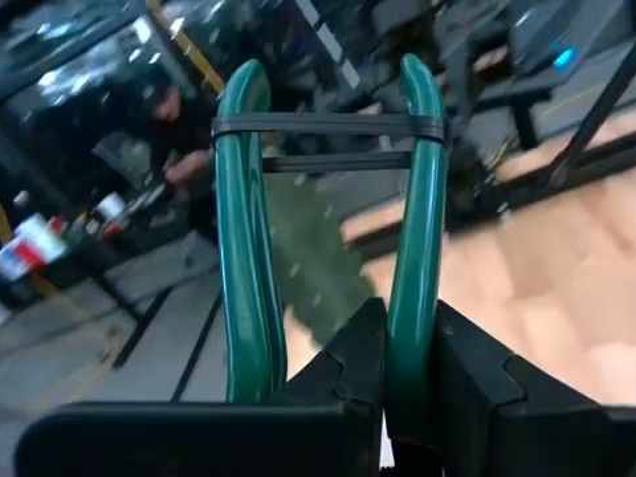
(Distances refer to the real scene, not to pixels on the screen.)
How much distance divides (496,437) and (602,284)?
20.91 inches

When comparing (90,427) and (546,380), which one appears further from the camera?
(546,380)

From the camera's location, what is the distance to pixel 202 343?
2.449 m

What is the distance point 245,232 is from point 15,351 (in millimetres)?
4481

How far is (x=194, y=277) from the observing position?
10.605ft

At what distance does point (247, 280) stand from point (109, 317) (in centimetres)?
368.2

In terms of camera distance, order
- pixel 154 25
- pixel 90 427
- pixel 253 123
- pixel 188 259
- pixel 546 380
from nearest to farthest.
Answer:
pixel 90 427 < pixel 546 380 < pixel 253 123 < pixel 154 25 < pixel 188 259

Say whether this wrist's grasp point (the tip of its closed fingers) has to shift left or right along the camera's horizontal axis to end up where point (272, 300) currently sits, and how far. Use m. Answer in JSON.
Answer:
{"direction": "left", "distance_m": 0.032}

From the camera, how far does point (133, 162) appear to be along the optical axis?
10.322 ft

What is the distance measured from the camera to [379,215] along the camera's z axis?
862mm

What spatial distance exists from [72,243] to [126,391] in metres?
0.851

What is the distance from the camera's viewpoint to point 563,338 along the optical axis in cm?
45.6

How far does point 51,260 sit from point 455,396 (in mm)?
2635

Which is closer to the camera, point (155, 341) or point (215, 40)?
point (155, 341)

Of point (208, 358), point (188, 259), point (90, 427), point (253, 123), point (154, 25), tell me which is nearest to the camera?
point (90, 427)

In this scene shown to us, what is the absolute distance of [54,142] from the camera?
3.416 m

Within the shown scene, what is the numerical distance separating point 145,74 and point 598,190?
128.29 inches

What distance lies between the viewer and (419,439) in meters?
0.083

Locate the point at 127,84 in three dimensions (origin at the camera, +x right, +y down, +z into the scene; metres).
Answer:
(-1.358, -1.113, 3.236)

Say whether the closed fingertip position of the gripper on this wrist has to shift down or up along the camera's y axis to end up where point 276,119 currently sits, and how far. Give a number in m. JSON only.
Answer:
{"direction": "up", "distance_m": 0.050}

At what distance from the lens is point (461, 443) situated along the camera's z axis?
7.2 cm

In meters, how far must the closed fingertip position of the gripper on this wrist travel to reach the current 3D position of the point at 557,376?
0.413

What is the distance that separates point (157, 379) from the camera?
2389 mm

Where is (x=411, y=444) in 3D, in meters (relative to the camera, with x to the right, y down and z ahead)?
(0.019, 0.041, 0.084)

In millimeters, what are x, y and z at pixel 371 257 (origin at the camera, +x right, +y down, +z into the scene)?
(99, 35, 774)

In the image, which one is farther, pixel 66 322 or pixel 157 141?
pixel 66 322

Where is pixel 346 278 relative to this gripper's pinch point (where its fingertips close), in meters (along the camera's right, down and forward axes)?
(0.001, 0.011, 0.217)
